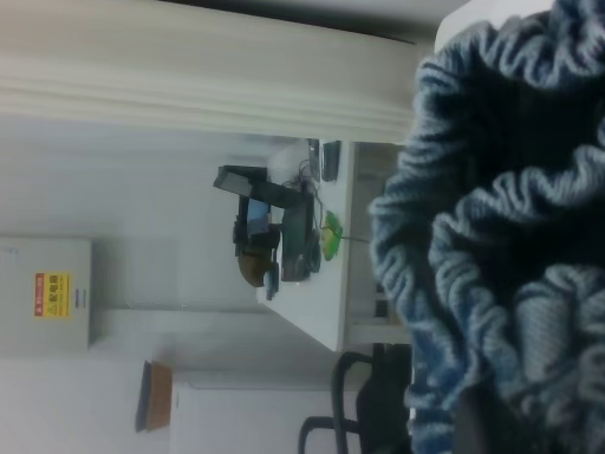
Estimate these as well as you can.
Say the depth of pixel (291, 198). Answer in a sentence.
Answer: Relative to the camera, pixel (291, 198) sits at a depth of 2.24 m.
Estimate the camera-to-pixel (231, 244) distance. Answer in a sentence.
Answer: Seen from the camera, pixel (231, 244) lies at a depth of 3.07 m.
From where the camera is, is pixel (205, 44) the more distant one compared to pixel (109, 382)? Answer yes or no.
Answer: no
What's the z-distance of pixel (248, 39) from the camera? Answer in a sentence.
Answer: In this image, the depth of pixel (248, 39) is roughly 0.89 m.
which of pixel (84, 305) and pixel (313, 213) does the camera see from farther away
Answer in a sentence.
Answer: Of pixel (84, 305) and pixel (313, 213), the camera is farther from pixel (84, 305).
